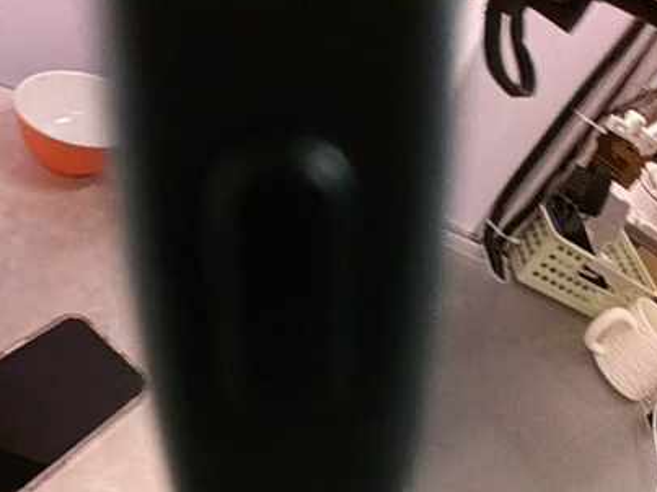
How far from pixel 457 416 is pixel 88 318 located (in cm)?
29.9

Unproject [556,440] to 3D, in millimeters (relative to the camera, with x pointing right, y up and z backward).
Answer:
(217, -180, -493)

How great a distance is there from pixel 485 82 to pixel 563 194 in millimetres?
224

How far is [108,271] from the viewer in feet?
1.301

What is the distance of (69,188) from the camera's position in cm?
43.8

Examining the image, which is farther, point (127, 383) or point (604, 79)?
point (604, 79)

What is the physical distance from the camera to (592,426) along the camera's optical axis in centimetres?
54.0

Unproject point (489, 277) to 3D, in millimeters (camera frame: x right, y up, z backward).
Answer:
(189, -36, -657)

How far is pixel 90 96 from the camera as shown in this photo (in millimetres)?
473

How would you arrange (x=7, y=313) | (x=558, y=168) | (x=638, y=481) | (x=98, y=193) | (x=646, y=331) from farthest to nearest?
(x=558, y=168), (x=646, y=331), (x=638, y=481), (x=98, y=193), (x=7, y=313)

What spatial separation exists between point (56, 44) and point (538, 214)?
587 millimetres

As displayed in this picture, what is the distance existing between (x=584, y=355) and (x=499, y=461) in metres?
0.260

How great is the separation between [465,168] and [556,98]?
13.7 centimetres

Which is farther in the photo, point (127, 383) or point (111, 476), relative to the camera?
point (127, 383)

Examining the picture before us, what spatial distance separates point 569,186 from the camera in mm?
729

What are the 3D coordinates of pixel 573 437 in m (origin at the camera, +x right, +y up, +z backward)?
(0.242, -0.184, -0.509)

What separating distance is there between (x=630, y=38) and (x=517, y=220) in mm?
258

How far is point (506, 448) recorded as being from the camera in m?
0.455

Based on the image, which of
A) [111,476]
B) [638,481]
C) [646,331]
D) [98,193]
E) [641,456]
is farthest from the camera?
[646,331]

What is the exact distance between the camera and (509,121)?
2.054 ft

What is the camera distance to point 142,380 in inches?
13.20

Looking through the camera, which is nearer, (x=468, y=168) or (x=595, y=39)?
(x=595, y=39)

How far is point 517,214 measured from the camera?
0.674 m
